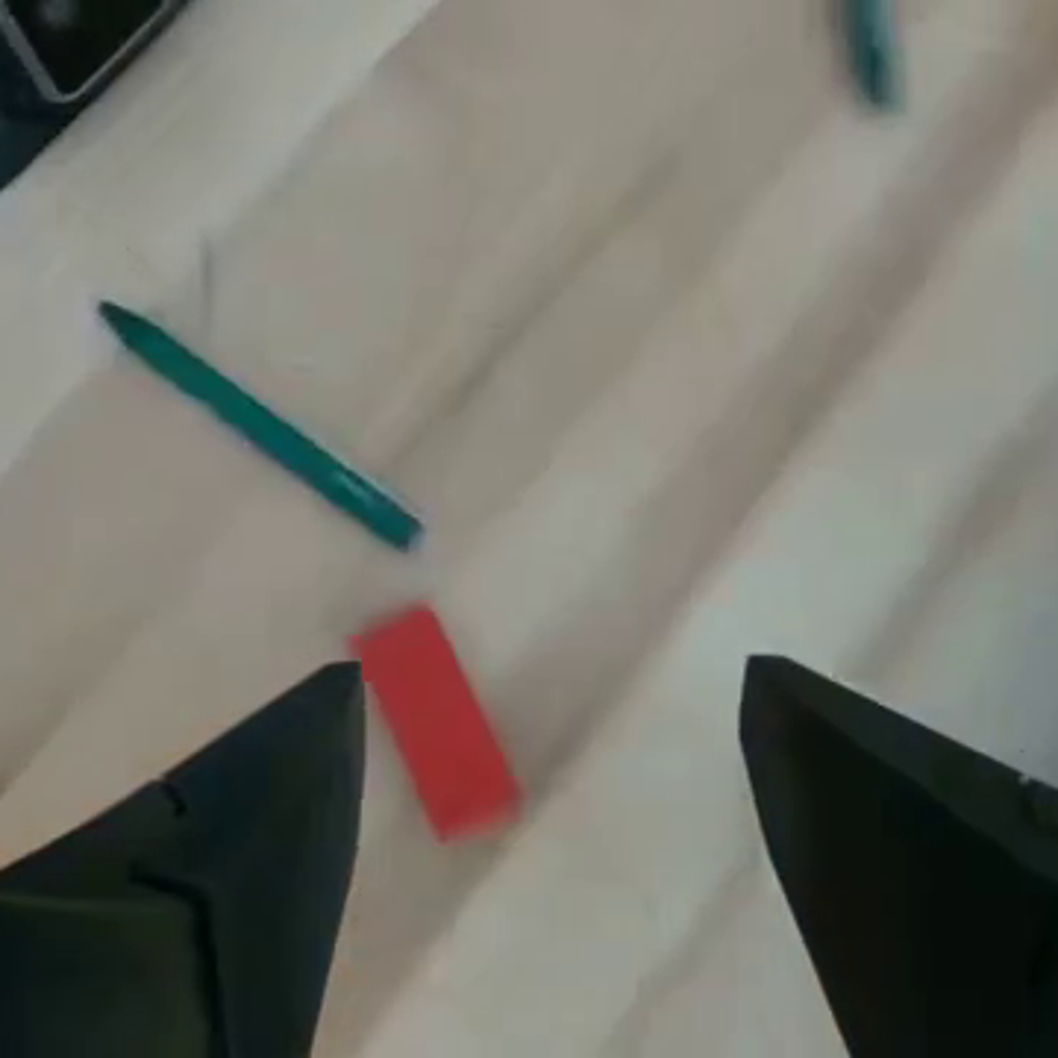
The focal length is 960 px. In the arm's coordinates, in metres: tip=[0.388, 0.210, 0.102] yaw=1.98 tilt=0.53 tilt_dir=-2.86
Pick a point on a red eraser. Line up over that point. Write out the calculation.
Red eraser: at (433, 721)
Going straight down, the gripper lands at: (476, 697)
Error right in the picture: about -0.010 m
Error up in the picture: about -0.005 m
Picture right, in the arm's axes = (cos(yaw), sin(yaw)) = (cos(1.98), sin(1.98)) = (-0.398, 0.917)
Picture up, in the arm's axes = (-sin(yaw), cos(yaw)) = (-0.917, -0.398)
Move = error right * picture right + error up * picture up = -0.010 * (-0.398, 0.917) + (-0.005) * (-0.917, -0.398) = (0.009, -0.007) m
Target = tip + move = (0.388, 0.210) + (0.009, -0.007) = (0.397, 0.203) m
Distance to move = sqrt(0.009^2 + (-0.007)^2) = 0.011 m
Lined up already (within 0.02 m)? 0.011 < 0.02, so yes
